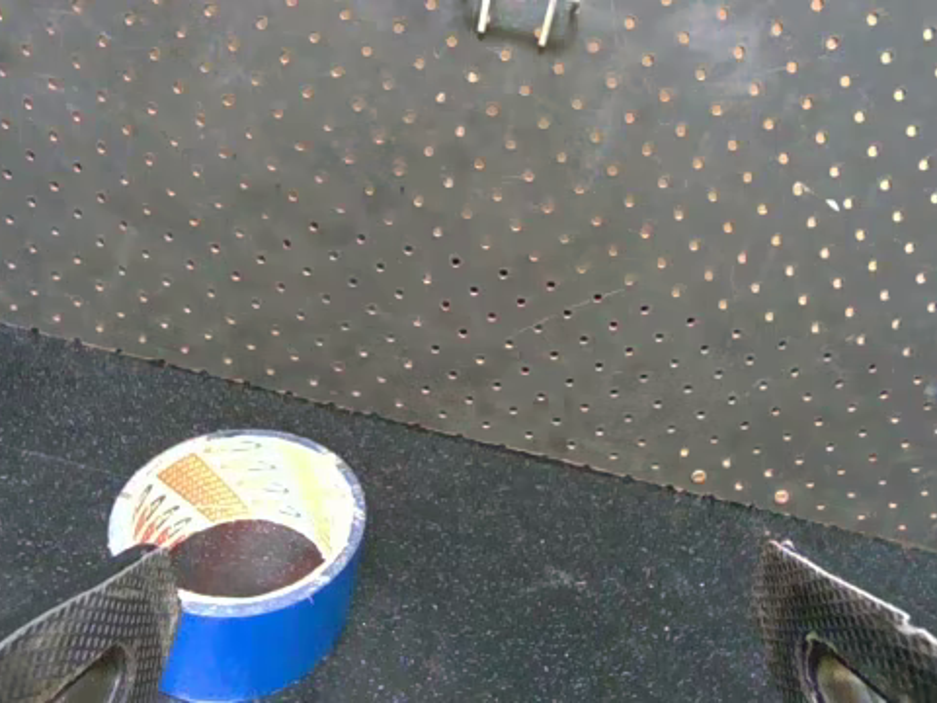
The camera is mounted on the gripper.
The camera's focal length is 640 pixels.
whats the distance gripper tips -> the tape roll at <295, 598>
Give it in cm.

about 13.2 centimeters

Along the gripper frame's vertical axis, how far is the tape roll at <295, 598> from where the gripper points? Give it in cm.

down by 9.5 centimeters

